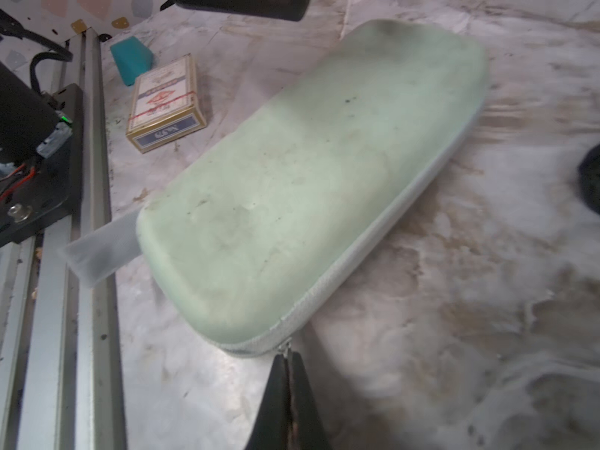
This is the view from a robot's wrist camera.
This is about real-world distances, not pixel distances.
Say how far the spot at pixel (x=3, y=54) is from the spot at pixel (x=488, y=116). Roughly is fine.
Around 663 millimetres, point to point.
In terms of distance from the camera, by what margin does the spot at pixel (x=261, y=133) exceed the spot at pixel (x=483, y=405)? Roughly is fine.
Just about 36 millimetres.
Can you tell if the spot at pixel (x=488, y=116) is closer to the camera than the spot at pixel (x=3, y=54)? (Y/N)
Y
Distance from camera to the spot at pixel (x=73, y=141): does it exceed 500 millimetres? (Y/N)
N
